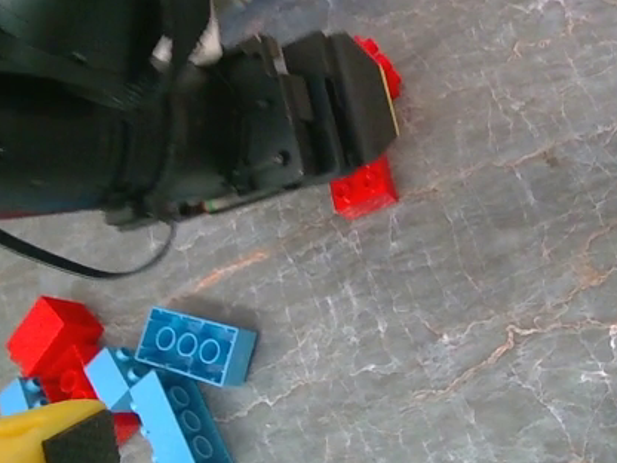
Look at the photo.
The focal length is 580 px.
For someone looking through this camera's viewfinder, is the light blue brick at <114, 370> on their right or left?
Left
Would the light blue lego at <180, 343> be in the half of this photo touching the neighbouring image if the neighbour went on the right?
No
